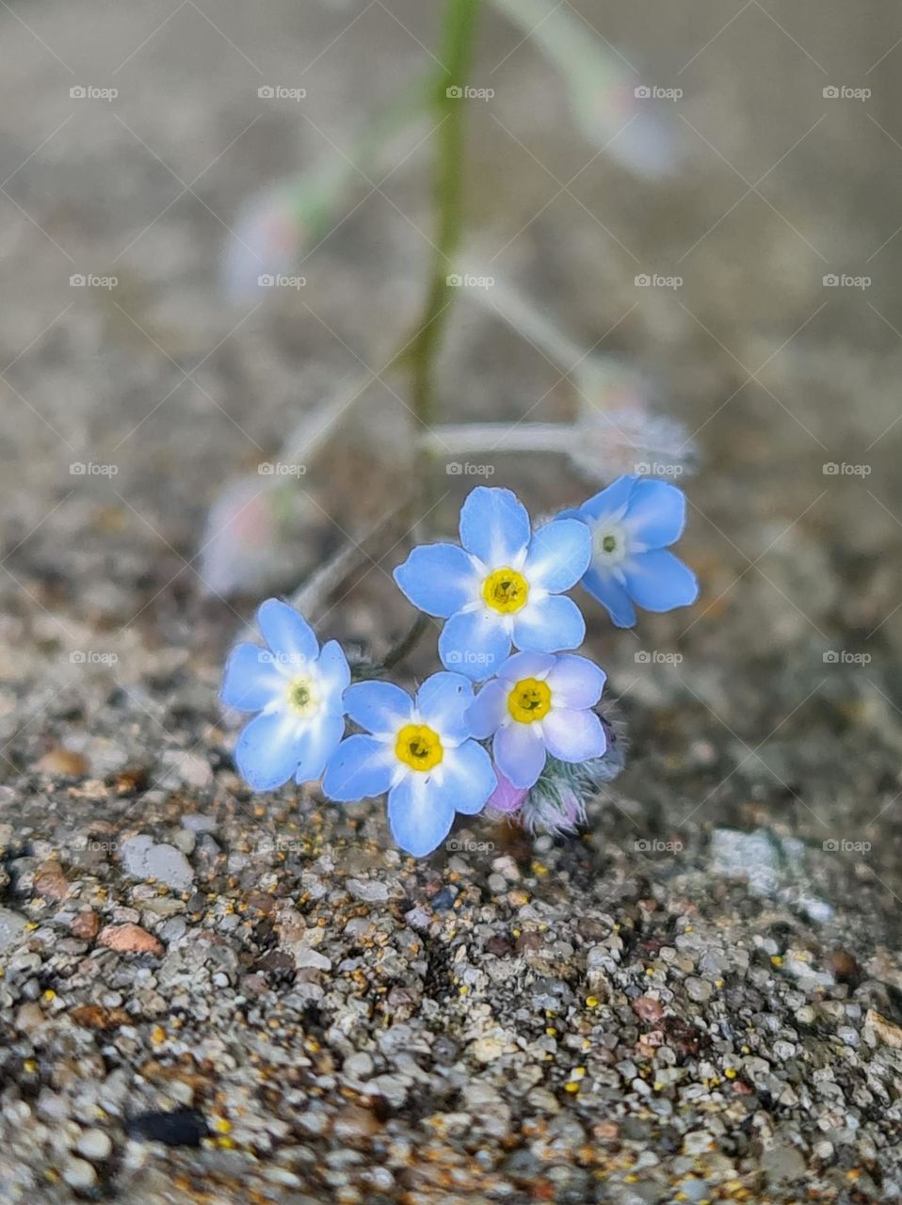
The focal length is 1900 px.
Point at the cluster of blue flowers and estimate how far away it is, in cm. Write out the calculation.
Pixel: (472, 650)
Edge pixels: (254, 787), (685, 516)
Size in pixels = sqrt((685 - 254)**2 + (787 - 516)**2) = 509 px
Real size ~ 2.1 cm
Distance from the camera = focal length * real size / size in pixels = 1900 * 2.1 / 509 = 7.8 cm
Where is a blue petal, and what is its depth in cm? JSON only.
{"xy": [438, 579], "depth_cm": 7.8}
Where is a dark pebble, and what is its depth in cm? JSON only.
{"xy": [169, 1127], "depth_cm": 7.3}
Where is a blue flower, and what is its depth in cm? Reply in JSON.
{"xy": [498, 585], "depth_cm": 7.8}
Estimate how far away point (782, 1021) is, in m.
0.079
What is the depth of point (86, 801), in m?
0.087
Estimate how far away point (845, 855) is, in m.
0.090
